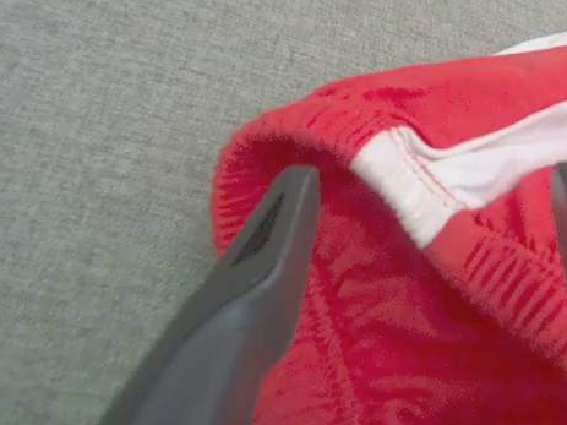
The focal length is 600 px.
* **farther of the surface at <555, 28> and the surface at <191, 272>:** the surface at <555, 28>
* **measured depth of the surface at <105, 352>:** 130 millimetres
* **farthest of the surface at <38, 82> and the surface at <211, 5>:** the surface at <211, 5>
